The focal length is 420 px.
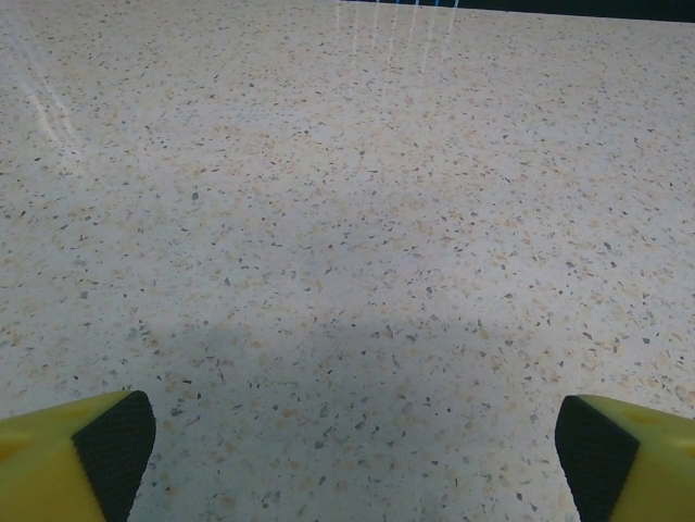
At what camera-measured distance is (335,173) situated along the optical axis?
0.23 m

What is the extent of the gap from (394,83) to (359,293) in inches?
6.83

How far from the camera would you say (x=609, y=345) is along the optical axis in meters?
0.18

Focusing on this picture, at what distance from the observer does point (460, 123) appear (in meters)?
0.27

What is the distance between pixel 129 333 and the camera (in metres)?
0.17

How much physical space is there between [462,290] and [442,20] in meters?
0.27

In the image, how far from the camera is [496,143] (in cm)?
25.7

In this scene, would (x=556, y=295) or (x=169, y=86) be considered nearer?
(x=556, y=295)

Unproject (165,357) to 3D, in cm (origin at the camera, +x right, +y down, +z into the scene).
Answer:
(-7.2, 3.8, 16.6)

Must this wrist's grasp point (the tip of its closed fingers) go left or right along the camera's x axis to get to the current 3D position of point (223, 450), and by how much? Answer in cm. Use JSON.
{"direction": "left", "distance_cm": 4.5}

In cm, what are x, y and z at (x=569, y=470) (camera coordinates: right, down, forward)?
(4.7, 4.4, 8.8)

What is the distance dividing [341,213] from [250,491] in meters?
0.13

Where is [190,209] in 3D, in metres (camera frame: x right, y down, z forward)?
(-0.079, -0.026, 0.213)

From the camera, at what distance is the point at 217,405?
0.511ft

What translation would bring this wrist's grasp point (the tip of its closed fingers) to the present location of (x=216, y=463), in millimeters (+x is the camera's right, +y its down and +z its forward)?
(-46, 35, 51)

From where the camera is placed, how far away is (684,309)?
0.630 feet

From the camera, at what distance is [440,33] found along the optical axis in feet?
1.12

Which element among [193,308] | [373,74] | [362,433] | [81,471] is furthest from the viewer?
[373,74]

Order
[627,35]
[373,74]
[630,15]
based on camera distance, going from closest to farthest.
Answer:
[373,74]
[627,35]
[630,15]

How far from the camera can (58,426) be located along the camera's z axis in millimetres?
73

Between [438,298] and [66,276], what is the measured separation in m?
0.17

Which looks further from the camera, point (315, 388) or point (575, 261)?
point (575, 261)

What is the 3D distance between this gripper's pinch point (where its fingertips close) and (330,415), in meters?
0.07

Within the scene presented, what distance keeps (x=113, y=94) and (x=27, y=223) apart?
0.360 ft

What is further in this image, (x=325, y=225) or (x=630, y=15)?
(x=630, y=15)

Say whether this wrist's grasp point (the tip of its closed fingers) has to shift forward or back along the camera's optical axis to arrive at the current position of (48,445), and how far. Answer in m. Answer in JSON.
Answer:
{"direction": "back", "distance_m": 0.025}

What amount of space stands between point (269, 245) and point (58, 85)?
0.20 meters
